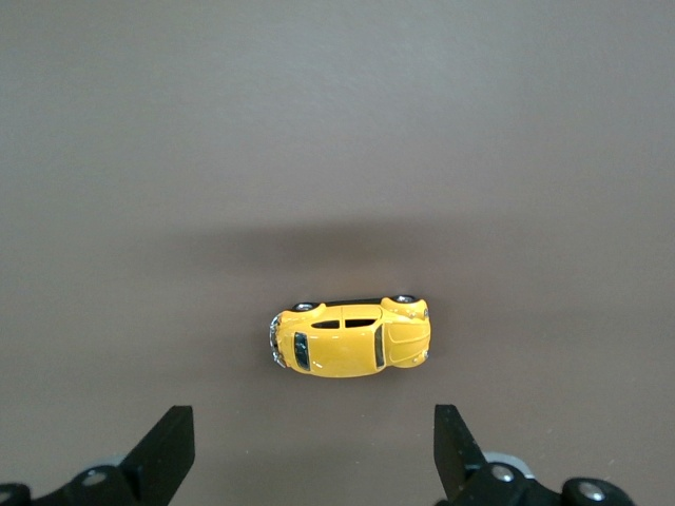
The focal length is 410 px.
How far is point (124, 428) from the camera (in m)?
0.31
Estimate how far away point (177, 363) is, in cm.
29.8
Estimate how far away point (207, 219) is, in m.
0.27
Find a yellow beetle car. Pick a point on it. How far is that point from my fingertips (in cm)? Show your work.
Where the fingertips would meet: pixel (315, 412), depth ≈ 16.4 cm
Yellow beetle car: pixel (341, 337), depth ≈ 25.6 cm
Ahead = object depth − fingertip depth = 25.6 − 16.4 = 9.2 cm
Right of the fingertips ≈ 1.1 cm
Down from the fingertips ≈ -1.2 cm
Distance = √(ahead² + right² + down²) = √(9.2² + 1.1² + (-1.2)²) = 9.3 cm
